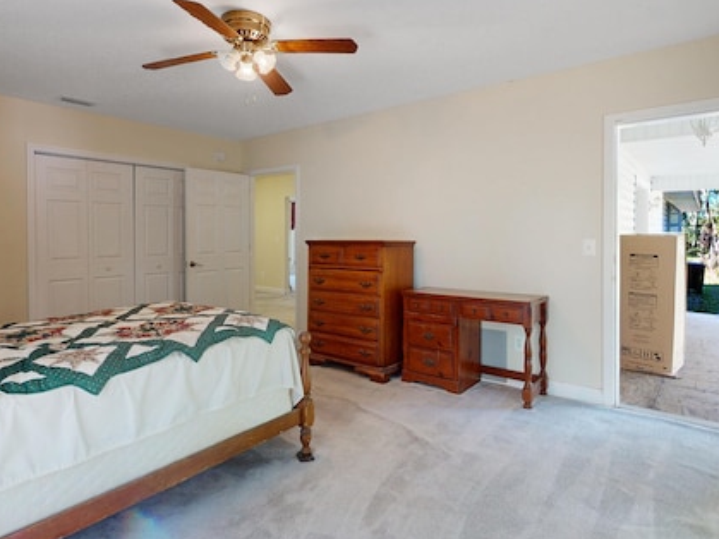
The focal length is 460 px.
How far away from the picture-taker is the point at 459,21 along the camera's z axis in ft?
8.37

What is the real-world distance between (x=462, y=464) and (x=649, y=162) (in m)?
6.09

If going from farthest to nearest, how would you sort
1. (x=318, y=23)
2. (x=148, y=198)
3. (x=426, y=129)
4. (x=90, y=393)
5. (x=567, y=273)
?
1. (x=148, y=198)
2. (x=426, y=129)
3. (x=567, y=273)
4. (x=318, y=23)
5. (x=90, y=393)

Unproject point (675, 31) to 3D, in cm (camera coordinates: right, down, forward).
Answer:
(190, -143, 269)

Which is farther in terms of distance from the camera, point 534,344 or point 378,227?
point 378,227

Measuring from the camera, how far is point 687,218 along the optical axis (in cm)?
1037

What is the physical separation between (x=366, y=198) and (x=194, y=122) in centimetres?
202

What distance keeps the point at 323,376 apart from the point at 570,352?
199 cm

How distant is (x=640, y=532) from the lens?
6.21 feet

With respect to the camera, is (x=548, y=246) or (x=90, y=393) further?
(x=548, y=246)

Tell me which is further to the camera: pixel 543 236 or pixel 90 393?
pixel 543 236

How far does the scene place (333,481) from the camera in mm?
2299

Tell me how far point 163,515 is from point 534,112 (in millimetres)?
3470

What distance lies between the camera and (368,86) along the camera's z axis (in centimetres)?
366

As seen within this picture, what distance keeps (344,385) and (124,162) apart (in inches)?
127

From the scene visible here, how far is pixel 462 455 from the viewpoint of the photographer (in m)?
2.55

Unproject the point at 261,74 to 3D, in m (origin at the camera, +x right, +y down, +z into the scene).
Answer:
(-0.54, -1.09, 2.52)

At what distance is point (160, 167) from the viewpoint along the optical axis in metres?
5.00

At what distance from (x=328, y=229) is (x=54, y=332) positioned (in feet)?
9.64

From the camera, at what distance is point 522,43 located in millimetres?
2858

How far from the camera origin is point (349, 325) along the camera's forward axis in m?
4.03

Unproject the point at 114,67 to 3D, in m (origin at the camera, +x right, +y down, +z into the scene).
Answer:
(-1.77, -1.46, 3.27)

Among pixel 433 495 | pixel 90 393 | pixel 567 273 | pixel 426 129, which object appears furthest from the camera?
pixel 426 129
